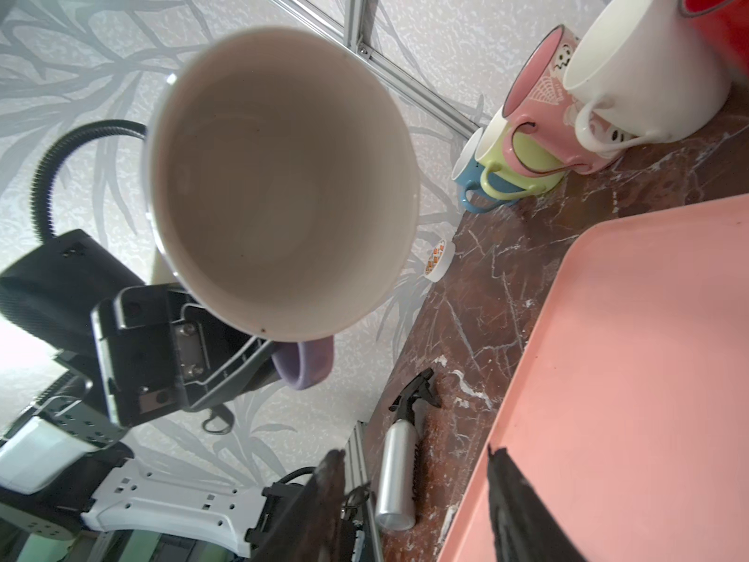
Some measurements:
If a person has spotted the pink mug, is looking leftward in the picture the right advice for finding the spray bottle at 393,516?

Yes.

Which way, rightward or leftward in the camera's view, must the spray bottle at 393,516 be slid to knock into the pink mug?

Rightward.

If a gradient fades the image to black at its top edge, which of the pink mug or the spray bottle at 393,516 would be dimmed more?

The pink mug.

